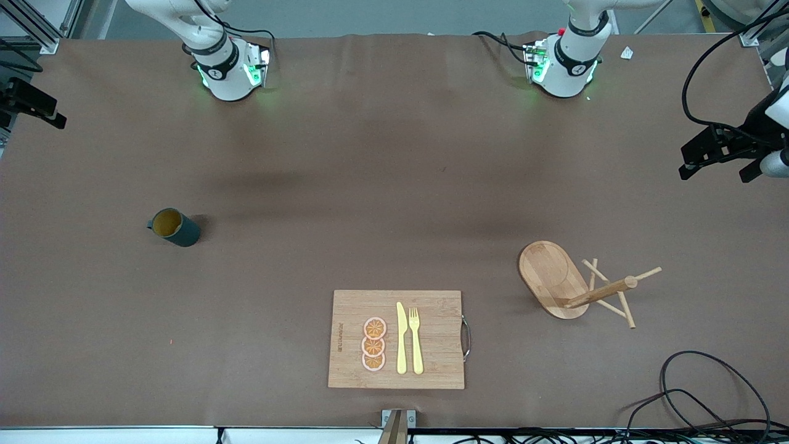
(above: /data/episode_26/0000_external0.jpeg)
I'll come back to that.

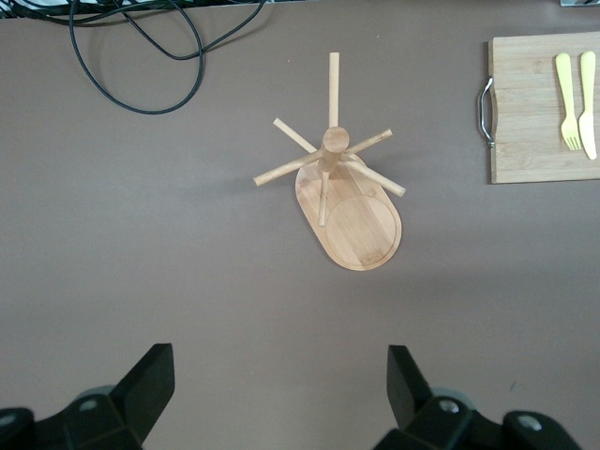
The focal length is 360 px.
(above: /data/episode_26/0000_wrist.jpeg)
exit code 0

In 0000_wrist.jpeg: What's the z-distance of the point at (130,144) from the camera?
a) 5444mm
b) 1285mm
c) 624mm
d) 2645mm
c

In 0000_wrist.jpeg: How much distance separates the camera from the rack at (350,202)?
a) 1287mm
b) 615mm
b

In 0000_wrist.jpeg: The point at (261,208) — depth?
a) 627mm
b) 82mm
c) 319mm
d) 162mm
a

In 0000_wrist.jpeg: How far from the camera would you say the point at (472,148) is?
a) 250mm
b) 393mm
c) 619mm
c

